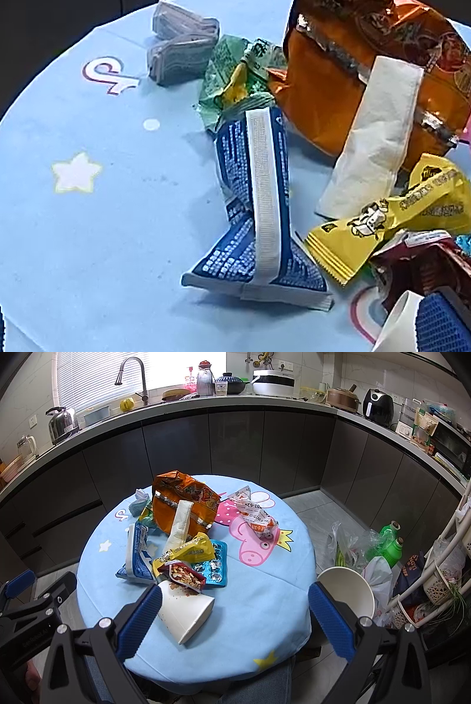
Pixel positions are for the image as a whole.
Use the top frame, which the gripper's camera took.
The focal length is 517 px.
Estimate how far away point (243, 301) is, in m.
0.297
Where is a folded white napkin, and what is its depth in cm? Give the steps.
Pixel: (374, 131)
Edges: (348, 133), (405, 156)
Size in pixels = √((405 - 348)² + (156 - 133)²) = 61 px
Actual size ≈ 4.2 cm
Distance from the camera = focal length · actual size / size in pixels = 517 · 4.2 / 61 = 35.6 cm
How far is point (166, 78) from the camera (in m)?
0.438
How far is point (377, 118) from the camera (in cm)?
33.4
